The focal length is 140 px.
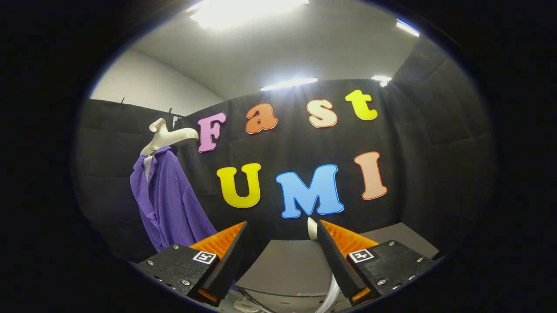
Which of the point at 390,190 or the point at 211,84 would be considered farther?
the point at 211,84

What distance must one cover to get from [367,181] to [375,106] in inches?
21.39

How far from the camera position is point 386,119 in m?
0.664

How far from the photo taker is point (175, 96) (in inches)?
62.01

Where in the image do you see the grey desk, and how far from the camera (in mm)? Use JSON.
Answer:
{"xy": [287, 265], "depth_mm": 300}

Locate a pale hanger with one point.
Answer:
(167, 135)

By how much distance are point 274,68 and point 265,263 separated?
3.041 metres

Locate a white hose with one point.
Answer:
[329, 295]

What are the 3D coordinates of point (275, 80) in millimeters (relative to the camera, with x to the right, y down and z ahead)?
(-166, -1987, 2553)

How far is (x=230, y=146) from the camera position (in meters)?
0.947

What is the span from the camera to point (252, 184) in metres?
0.850

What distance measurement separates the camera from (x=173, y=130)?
1.068 m

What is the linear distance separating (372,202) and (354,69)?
9.600ft

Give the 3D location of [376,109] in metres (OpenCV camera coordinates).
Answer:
(0.584, -0.381, 0.703)

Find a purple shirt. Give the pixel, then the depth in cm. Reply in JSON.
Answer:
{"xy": [167, 204], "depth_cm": 25.3}

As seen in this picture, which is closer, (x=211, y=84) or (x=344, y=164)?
(x=344, y=164)

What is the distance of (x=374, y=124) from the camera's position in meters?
0.704

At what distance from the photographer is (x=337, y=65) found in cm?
200.7

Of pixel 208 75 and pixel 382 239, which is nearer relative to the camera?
pixel 382 239

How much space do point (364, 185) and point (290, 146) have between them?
497 millimetres

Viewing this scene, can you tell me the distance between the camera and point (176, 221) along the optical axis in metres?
0.245
